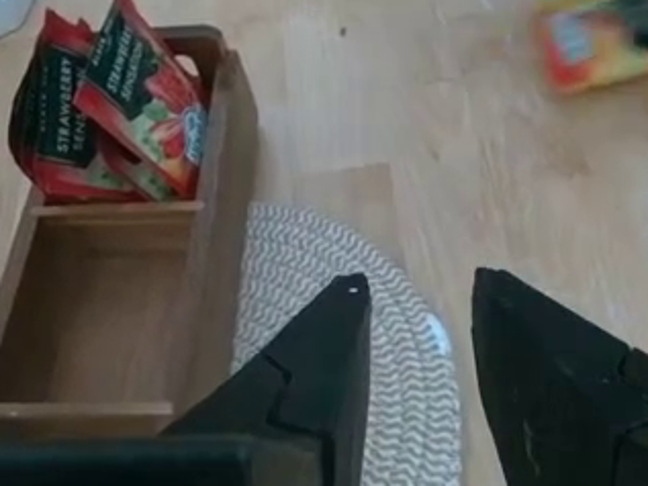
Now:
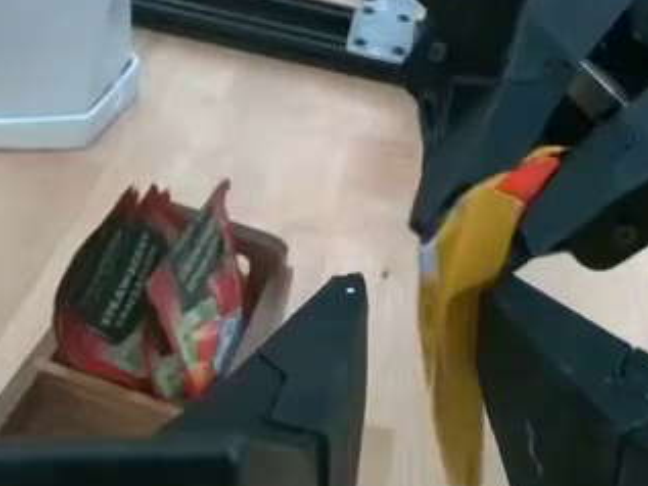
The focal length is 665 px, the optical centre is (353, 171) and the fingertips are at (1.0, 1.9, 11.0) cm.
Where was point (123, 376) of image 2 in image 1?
[110, 194]
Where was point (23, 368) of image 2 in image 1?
[23, 219]
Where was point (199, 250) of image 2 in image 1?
[122, 58]
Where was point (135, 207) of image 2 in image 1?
[50, 41]
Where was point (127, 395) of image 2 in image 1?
[121, 208]
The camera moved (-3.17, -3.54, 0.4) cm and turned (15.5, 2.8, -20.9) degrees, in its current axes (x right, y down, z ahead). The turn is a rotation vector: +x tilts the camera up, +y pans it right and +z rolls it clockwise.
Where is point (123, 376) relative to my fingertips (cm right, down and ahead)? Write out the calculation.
Match in image 1: (110, 194)
Lens distortion: small
Corrected for the turn = (110, 194) rotated by (-15.5, -2.8, 20.9) degrees = (40, 277)
Parallax in y = 277 - 376 = -99 px
Pixels from centre = 277 - 171 = 106 px
Depth = (focal length * move down - pixels from centre * move ahead) / parallax = (665 * (-3.54) - 106 * 0.4) / (-99) = (-2354.1 - 42.4) / (-99) = -2396.5 / (-99) = 24.2 cm
Right of the camera = (x - centre x) * depth / focal length = (123 - 353) * 24.2 / 665 = -8.4 cm
Down from the camera = (y - centre y) * depth / focal length = (376 - 171) * 24.2 / 665 = 7.5 cm
Offset = (right, down, depth) - fingertips = (-8.4, 7.5, 24.2) - (1.0, 1.9, 11.0) = (-9.4, 5.6, 13.2) cm
Would the fingertips close on that exact spot? no
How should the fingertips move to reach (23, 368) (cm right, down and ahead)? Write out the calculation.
Match in image 1: (23, 219)
Lens distortion: small
Corrected for the turn = (23, 219) rotated by (-15.5, -2.8, 20.9) degrees = (-58, 269)
Parallax in y = 269 - 368 = -99 px
Pixels from centre = 269 - 171 = 98 px
Depth = (focal length * move down - pixels from centre * move ahead) / parallax = (665 * (-3.54) - 98 * 0.4) / (-99) = (-2354.1 - 39.2) / (-99) = -2393.3 / (-99) = 24.2 cm
Right of the camera ≈ -12.2 cm
Down from the camera ≈ 7.2 cm
Offset = (right, down, depth) - fingertips = (-12.2, 7.2, 24.2) - (1.0, 1.9, 11.0) = (-13.2, 5.3, 13.2) cm
Would the fingertips close on that exact spot? no
